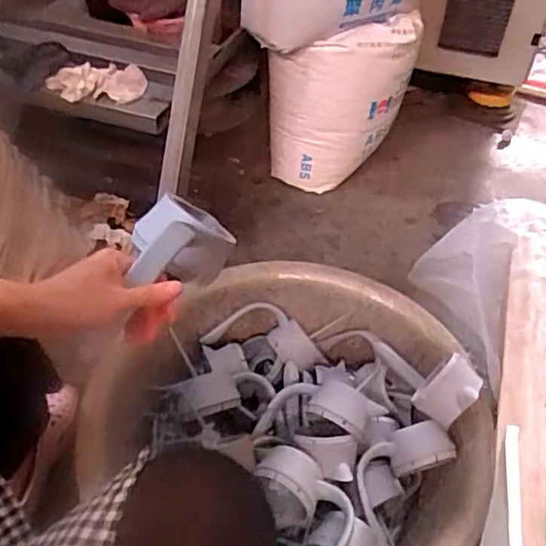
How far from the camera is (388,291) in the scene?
979 mm

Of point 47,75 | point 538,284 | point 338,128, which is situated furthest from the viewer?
point 338,128

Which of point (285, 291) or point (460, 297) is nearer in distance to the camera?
point (285, 291)

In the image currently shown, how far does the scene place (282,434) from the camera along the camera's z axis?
932 mm

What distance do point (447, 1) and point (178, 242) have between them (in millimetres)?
1094

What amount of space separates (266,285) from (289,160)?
1.459ft

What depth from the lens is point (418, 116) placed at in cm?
164.8

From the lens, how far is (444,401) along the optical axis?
0.79 meters

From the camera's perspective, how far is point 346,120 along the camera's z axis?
1.32 meters

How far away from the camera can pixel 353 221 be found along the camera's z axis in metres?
1.37

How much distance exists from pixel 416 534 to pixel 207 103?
3.933ft

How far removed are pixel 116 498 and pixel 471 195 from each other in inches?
47.80

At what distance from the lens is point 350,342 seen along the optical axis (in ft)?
3.35

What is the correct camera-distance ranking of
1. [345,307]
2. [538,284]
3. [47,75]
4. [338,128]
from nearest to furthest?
[538,284] < [345,307] < [47,75] < [338,128]

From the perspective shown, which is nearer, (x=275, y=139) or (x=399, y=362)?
(x=399, y=362)

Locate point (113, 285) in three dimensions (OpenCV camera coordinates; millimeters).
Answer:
(-131, 11, 512)

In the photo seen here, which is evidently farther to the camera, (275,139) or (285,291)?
(275,139)

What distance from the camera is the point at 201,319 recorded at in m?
1.02

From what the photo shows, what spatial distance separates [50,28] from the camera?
4.235 feet

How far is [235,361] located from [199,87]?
55.6cm

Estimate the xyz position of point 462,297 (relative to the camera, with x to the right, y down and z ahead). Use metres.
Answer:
(0.372, 0.047, 1.156)

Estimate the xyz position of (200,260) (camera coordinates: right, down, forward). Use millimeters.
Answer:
(-69, -12, 597)

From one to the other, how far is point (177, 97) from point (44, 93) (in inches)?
9.20
